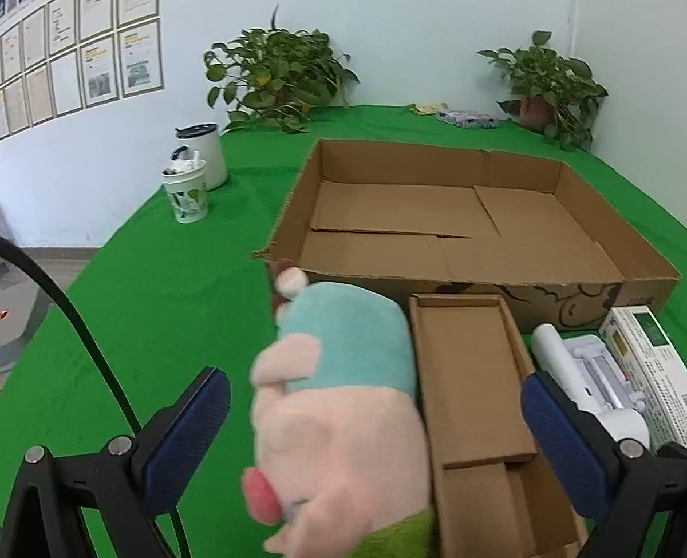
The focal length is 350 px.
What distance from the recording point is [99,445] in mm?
217

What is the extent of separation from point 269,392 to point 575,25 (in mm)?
1546

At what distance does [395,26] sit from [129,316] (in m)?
1.240

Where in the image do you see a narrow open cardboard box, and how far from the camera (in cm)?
(480, 410), 20.9 cm

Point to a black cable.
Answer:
[56, 295]

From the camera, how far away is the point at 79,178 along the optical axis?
1.423 meters

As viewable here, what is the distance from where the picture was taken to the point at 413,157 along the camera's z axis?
55.3cm

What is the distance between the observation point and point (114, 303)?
35.7 cm

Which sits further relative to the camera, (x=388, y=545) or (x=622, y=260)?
(x=622, y=260)

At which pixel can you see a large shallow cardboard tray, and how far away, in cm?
(462, 214), 49.8 cm

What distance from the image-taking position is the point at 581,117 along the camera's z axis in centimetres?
89.3

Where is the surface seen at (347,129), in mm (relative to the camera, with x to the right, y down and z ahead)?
(6, -410, 910)

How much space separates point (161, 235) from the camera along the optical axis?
473 millimetres

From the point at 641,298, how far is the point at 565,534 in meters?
0.284

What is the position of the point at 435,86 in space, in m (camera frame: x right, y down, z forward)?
(0.334, -0.727, 1.152)

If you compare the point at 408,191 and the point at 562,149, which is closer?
the point at 408,191

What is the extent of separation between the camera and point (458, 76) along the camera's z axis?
1.120 metres

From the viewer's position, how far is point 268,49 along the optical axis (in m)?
0.944

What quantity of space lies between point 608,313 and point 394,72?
45.78 inches

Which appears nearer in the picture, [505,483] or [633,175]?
[505,483]
